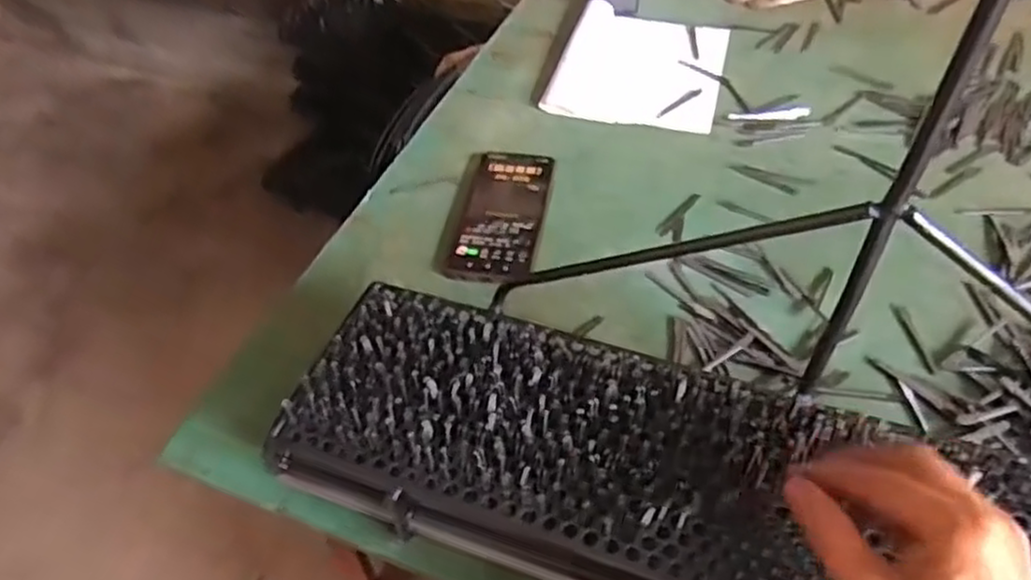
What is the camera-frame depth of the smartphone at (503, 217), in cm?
67.4
